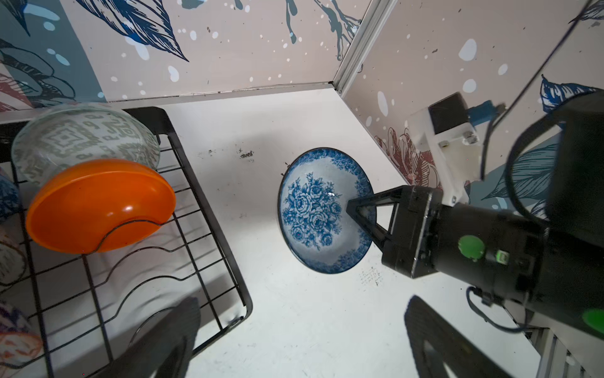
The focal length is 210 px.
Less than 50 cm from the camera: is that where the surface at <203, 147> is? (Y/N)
Y

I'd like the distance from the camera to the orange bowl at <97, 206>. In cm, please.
Roughly 21.8 cm.

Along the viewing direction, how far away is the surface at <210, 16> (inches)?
It's roughly 14.5 in from the lens.

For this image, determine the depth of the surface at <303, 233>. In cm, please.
24.2 cm, roughly.

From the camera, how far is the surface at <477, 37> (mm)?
Approximately 396 mm.

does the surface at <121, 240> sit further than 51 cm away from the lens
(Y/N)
N

